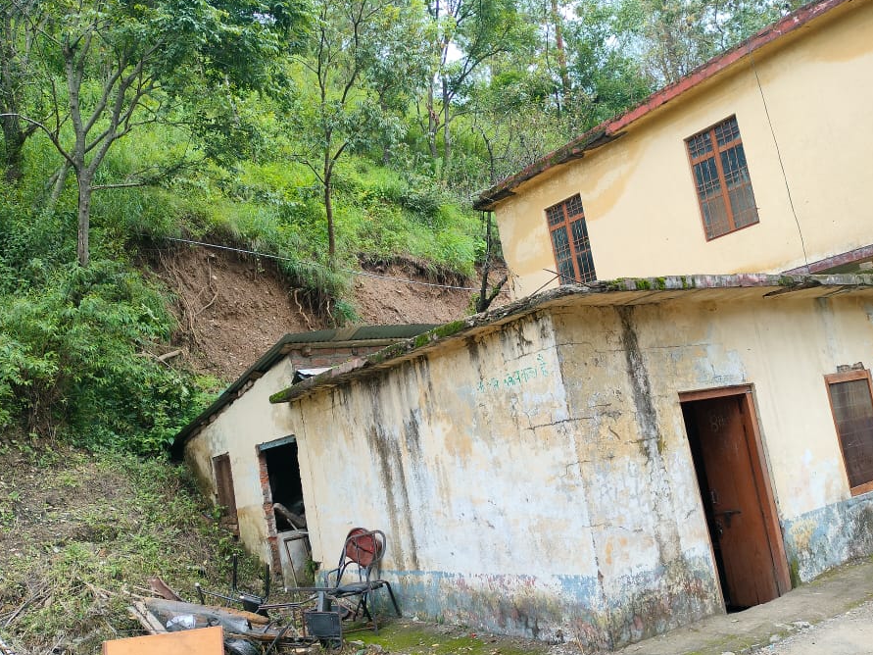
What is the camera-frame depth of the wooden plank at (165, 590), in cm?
821.9
